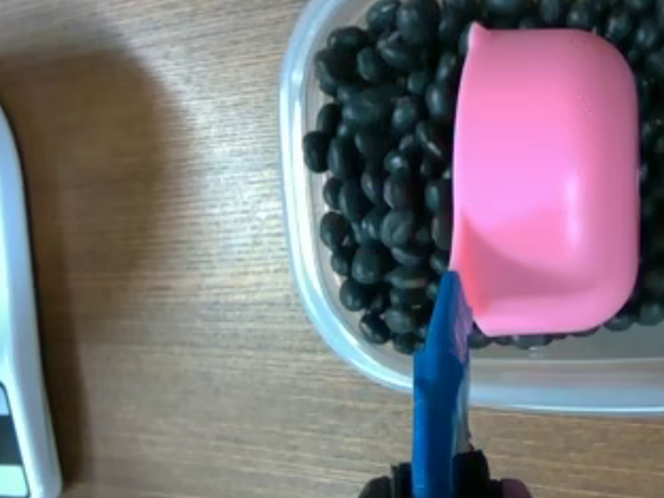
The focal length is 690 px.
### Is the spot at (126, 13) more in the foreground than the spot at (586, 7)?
no

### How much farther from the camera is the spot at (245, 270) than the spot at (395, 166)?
approximately 11.2 cm

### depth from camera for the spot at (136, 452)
approximately 31.6 cm

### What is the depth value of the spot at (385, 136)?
approximately 17.5 cm

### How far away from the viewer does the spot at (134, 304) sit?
approximately 31.2 cm

